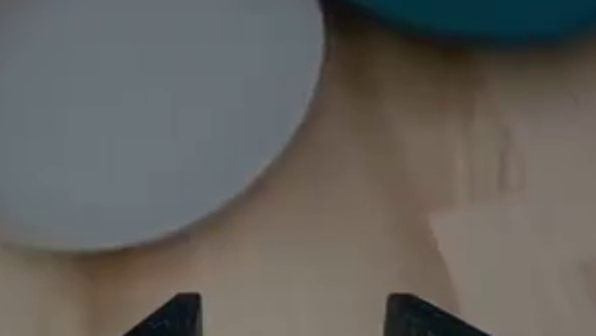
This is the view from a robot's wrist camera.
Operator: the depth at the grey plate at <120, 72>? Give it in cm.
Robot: Looks like 30.7 centimeters.
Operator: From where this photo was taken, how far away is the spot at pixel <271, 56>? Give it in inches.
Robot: Looks like 11.9 inches.
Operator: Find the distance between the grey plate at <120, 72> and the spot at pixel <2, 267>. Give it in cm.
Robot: They're about 10.6 centimeters apart.
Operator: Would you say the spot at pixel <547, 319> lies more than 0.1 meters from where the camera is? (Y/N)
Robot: Y.
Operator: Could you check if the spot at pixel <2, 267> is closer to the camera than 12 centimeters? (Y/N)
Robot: N.
